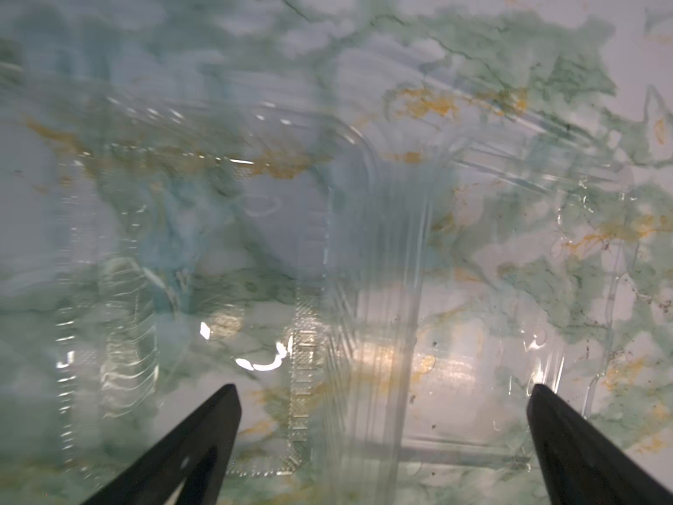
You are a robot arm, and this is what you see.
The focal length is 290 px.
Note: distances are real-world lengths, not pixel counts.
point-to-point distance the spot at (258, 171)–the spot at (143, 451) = 0.13 m
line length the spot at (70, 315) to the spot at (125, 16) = 0.11 m
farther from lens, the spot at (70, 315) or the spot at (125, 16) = the spot at (70, 315)
